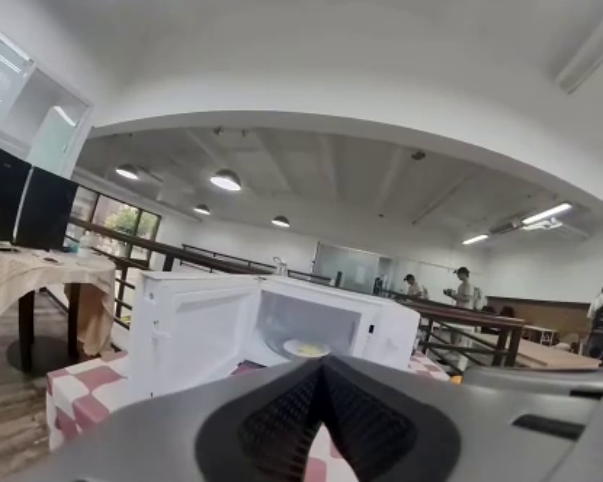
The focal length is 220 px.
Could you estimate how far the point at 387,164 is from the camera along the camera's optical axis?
10.504 feet

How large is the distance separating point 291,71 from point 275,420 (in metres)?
2.108

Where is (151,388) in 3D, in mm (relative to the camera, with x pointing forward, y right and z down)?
(218, -195, 187)

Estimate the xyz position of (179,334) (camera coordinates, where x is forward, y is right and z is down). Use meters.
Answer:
(0.278, -0.177, 0.133)

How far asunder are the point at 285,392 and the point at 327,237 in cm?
453.7

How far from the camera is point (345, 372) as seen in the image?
0.088m

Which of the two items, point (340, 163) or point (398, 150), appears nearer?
point (398, 150)

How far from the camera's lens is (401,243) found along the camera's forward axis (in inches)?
172.94

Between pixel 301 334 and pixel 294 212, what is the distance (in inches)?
159.44

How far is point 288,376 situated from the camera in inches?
3.23

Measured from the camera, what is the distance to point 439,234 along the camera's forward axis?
4314mm

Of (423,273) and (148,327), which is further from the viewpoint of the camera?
(423,273)

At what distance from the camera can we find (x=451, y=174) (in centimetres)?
293.3

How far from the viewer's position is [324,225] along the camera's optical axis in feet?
15.132

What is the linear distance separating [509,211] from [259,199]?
512.6cm

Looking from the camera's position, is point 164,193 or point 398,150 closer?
point 398,150

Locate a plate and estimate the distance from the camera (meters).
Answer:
[304,352], 0.588 meters

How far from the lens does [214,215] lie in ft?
15.866
